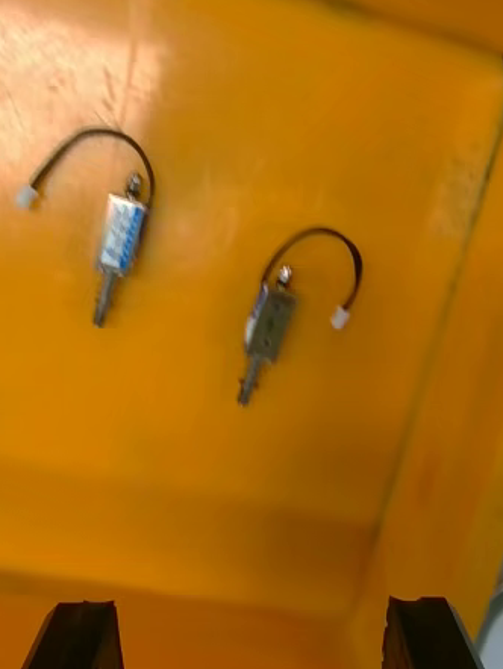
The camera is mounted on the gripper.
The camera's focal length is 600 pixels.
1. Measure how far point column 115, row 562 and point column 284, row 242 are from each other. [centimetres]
about 16.5 centimetres
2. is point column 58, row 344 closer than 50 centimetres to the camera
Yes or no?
yes
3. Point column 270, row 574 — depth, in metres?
about 0.284 metres
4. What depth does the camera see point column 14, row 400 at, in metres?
about 0.254 metres
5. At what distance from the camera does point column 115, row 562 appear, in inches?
about 10.8 inches
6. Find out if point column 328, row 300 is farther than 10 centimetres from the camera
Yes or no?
yes
